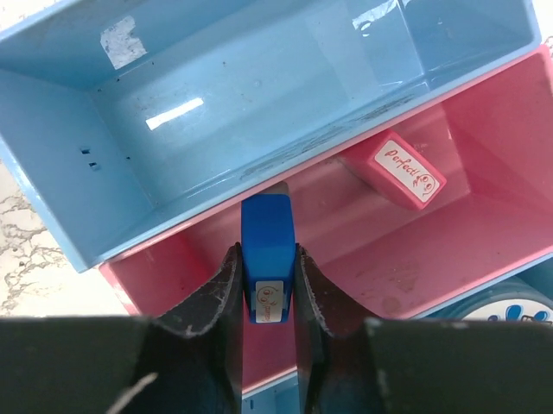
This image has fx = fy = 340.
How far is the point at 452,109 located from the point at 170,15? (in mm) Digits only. 140
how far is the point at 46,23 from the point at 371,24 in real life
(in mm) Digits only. 139
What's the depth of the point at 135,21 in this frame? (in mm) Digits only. 122
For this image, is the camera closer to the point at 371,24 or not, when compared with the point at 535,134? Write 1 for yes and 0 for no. 0
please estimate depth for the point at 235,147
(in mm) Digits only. 177
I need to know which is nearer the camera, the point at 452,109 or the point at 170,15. point at 170,15
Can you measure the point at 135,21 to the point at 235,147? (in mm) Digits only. 73
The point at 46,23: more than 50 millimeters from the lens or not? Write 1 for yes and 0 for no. 1
